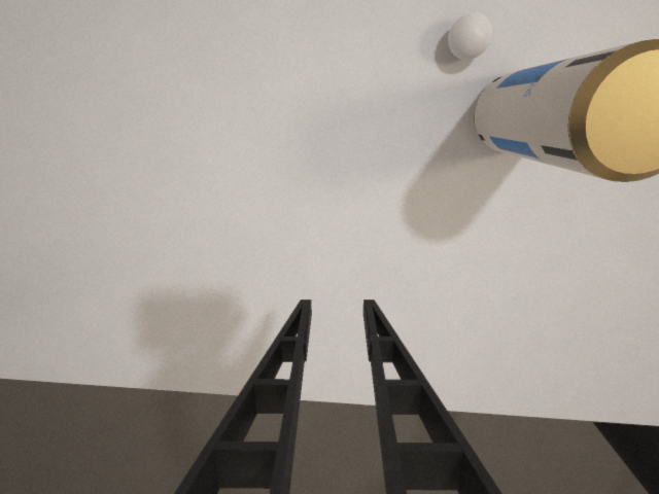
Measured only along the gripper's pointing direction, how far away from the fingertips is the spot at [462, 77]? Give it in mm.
176
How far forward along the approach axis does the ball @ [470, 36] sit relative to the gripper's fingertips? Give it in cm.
15.1
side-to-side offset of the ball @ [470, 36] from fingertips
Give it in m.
right: 0.080
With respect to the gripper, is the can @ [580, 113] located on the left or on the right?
right
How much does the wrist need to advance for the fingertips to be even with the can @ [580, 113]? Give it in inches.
1.7
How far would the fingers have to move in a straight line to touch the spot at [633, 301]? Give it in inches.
12.0
